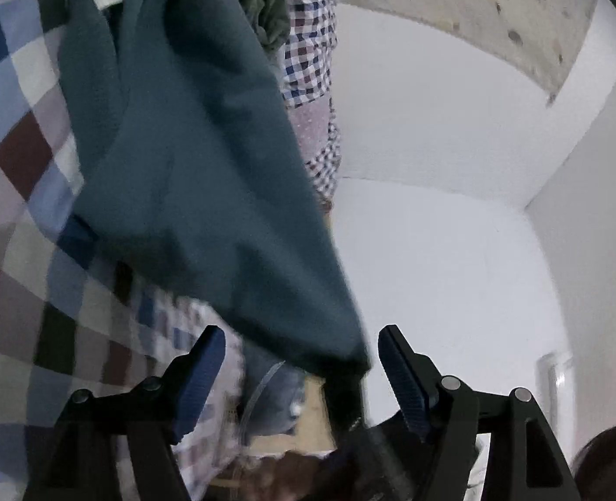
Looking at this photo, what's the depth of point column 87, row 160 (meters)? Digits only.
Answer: 0.088
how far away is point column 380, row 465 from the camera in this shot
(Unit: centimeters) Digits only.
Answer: 9.7
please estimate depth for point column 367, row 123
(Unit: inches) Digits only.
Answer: 50.6
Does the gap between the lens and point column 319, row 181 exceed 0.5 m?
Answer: Yes.
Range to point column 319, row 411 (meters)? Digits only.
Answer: 0.923
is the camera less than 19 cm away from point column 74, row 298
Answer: Yes.
